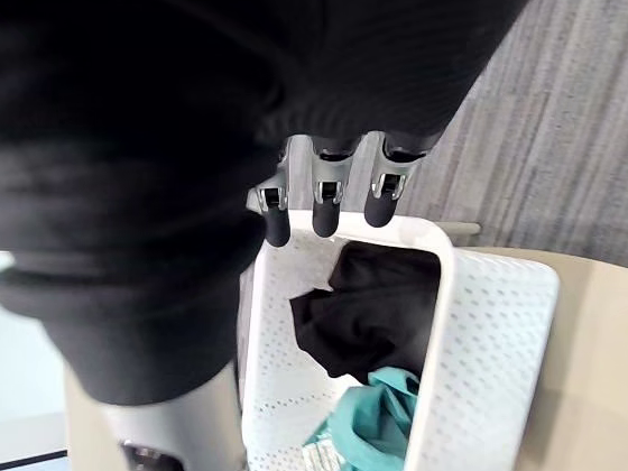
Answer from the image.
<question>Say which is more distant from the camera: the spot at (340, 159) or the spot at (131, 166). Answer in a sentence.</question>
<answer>That would be the spot at (340, 159).</answer>
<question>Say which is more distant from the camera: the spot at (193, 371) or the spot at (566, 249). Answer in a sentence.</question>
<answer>That would be the spot at (566, 249).</answer>
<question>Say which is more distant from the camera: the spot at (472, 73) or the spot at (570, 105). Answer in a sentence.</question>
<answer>That would be the spot at (570, 105).</answer>
